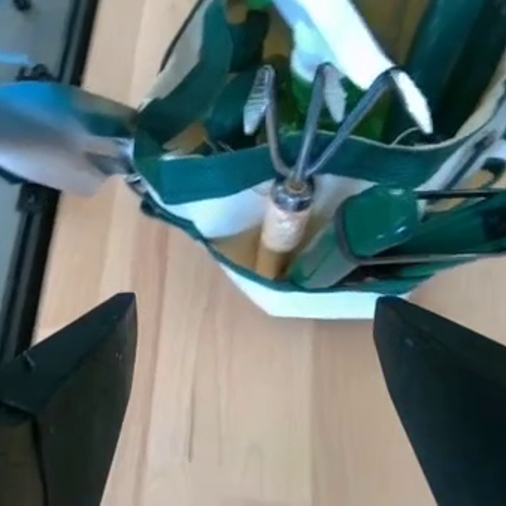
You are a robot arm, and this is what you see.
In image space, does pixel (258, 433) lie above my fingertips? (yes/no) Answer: No.
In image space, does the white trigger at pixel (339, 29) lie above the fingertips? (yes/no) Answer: Yes.
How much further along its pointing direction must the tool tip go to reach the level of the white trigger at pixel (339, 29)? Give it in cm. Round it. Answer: 8
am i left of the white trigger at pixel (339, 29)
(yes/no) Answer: Yes.
